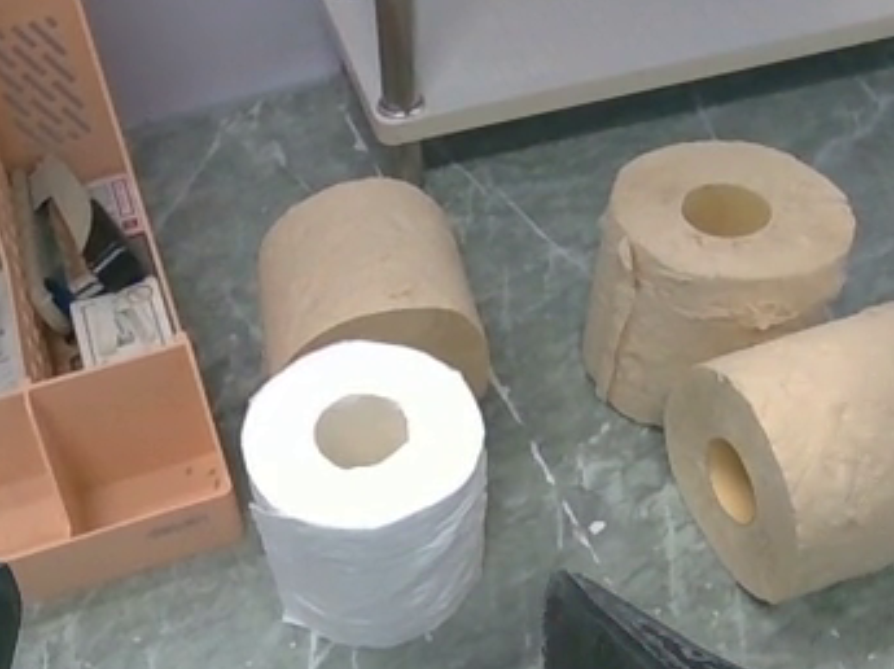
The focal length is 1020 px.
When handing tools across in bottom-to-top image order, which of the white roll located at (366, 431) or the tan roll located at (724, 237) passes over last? the tan roll
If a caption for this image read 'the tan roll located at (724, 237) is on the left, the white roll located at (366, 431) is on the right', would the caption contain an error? yes
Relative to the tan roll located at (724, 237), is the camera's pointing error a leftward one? yes
